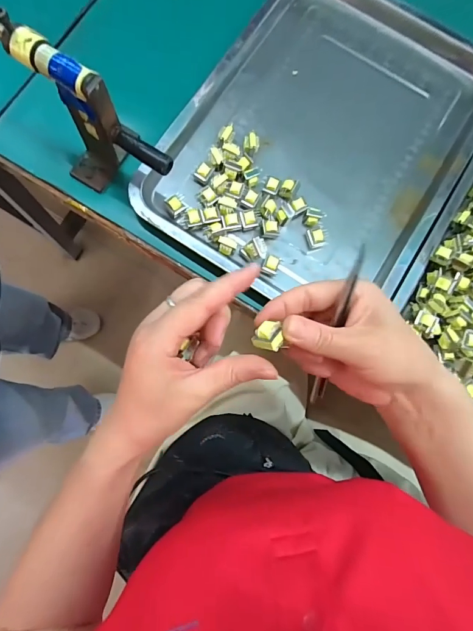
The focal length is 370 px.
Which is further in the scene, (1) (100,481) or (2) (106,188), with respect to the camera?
(2) (106,188)

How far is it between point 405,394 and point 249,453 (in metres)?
0.221

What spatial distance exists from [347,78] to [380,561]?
0.491 m

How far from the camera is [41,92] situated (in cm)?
38.2

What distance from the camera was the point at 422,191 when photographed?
1.418 ft

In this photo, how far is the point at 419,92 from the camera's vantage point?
1.502 ft

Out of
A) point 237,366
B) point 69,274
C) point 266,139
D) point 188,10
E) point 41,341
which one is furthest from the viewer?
point 69,274

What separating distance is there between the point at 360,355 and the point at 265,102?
0.344 meters

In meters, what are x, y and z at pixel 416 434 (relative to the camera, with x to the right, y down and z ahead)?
(0.134, 0.090, 0.286)

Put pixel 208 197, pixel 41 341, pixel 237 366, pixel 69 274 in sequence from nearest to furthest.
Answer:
1. pixel 237 366
2. pixel 208 197
3. pixel 41 341
4. pixel 69 274

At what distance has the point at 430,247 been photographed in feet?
1.315

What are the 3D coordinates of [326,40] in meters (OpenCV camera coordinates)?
(0.107, -0.330, 0.457)

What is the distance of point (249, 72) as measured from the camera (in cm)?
43.6

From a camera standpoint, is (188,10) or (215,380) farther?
(188,10)

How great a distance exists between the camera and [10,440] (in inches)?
19.43

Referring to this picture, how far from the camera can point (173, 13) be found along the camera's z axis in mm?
584

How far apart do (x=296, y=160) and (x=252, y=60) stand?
12.7cm

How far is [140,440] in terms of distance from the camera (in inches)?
9.52

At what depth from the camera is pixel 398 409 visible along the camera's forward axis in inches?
11.03

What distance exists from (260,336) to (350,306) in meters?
0.068

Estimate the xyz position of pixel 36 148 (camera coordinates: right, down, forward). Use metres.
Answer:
(-0.219, -0.182, 0.394)

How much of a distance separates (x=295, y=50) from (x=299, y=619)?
53.9cm

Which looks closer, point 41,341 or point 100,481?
point 100,481
